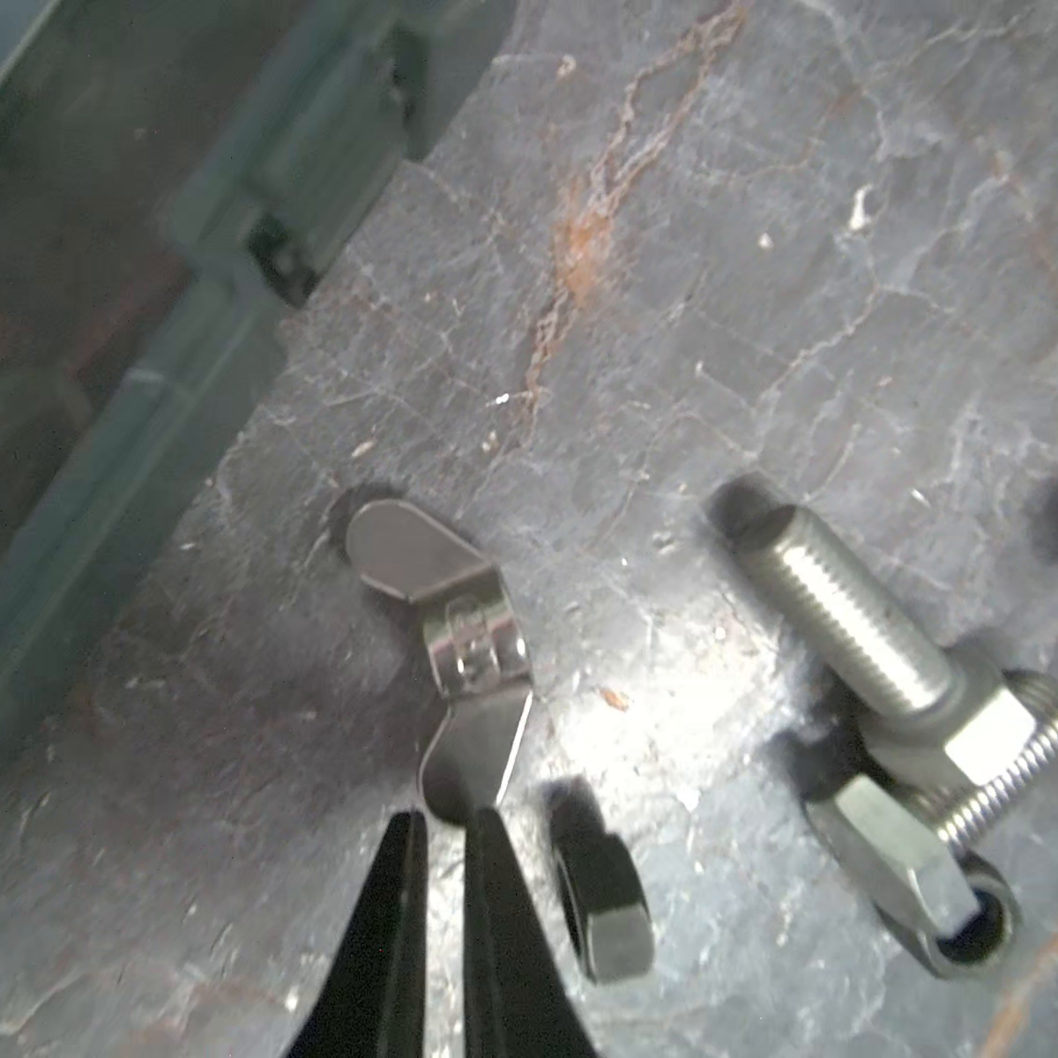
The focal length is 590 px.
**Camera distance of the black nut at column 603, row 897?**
0.101 meters

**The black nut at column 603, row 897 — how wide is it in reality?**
0.014 meters

